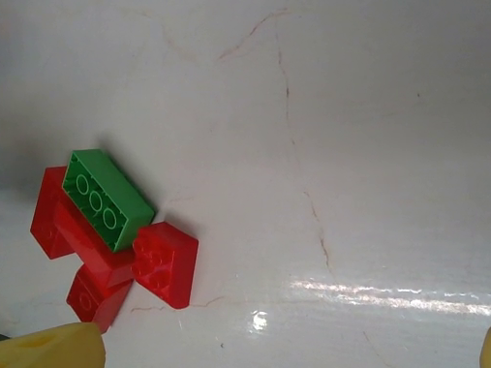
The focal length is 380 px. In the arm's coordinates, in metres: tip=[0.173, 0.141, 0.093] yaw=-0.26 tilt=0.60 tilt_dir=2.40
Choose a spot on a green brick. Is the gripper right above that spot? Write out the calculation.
Green brick: at (111, 204)
Spot straight below the gripper: (392, 254)
Error right in the picture ~ -0.167 m
Error up in the picture ~ 0.007 m
Picture right, in the arm's axes = (cos(yaw), sin(yaw)) = (cos(-0.26), sin(-0.26)) = (0.966, -0.257)
Picture up, in the arm's axes = (-sin(yaw), cos(yaw)) = (0.257, 0.966)
Move = error right * picture right + error up * picture up = -0.167 * (0.966, -0.257) + 0.007 * (0.257, 0.966) = (-0.160, 0.050) m
Goal = tip + move = (0.173, 0.141) + (-0.160, 0.050) = (0.013, 0.191) m
Length of the move = sqrt((-0.160)**2 + 0.050**2) = 0.168 m
Lined up (within 0.02 m)? 0.168 >= 0.02, so no
